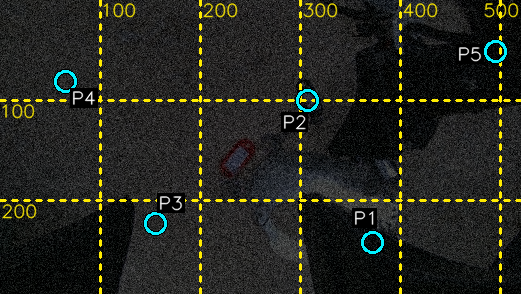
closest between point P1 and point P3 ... Point P1
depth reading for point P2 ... 39.2 centimeters
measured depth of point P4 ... 34.0 centimeters
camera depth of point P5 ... 22.7 centimeters
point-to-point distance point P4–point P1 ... 35.7 centimeters
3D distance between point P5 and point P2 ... 19.3 centimeters
